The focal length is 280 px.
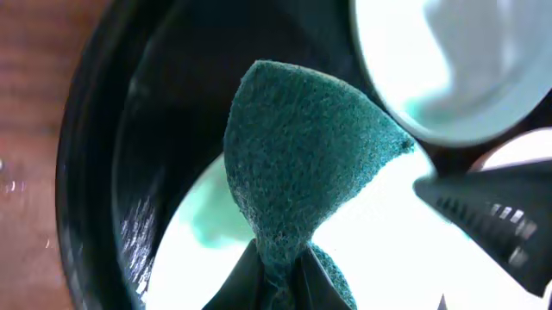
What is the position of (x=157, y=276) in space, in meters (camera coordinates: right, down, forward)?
(-0.061, 0.061, 0.140)

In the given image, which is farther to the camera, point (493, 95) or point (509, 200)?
point (493, 95)

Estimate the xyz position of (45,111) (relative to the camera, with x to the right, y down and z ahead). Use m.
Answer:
(-0.102, -0.019, 0.121)

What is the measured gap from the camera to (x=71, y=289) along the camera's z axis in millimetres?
129

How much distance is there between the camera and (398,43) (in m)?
0.177

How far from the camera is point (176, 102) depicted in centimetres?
13.9

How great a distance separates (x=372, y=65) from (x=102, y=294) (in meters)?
0.192

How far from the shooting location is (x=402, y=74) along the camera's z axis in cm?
18.1

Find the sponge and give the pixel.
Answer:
(302, 164)

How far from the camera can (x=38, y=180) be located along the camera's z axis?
121 mm

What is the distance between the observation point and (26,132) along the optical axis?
119 millimetres

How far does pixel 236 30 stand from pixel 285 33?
28 mm

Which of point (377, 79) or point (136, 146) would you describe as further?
point (377, 79)

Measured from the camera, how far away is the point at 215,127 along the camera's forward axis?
14.7cm

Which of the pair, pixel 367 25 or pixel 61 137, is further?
pixel 367 25

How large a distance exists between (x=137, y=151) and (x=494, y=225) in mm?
183

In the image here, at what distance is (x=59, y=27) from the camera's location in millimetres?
120

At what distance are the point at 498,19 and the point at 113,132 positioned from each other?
0.262 m
